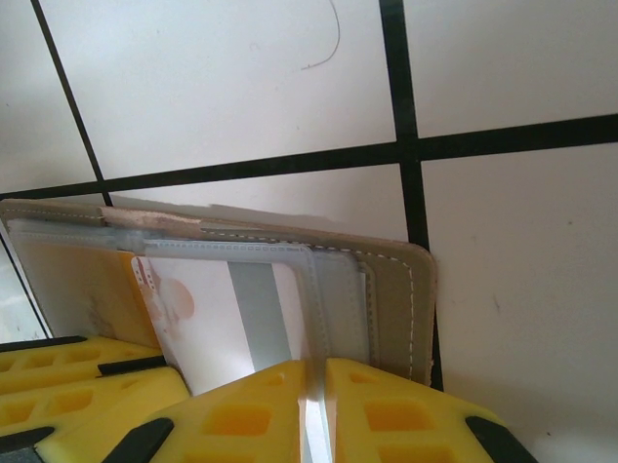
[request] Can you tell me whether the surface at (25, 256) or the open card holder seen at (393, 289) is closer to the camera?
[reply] open card holder seen at (393, 289)
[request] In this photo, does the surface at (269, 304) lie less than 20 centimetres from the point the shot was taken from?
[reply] yes
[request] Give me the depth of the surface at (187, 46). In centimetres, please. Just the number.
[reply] 8.6
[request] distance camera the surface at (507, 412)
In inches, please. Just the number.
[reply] 3.0
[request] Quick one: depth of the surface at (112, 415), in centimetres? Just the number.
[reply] 9.6
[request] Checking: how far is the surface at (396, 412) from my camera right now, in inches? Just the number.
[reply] 2.8
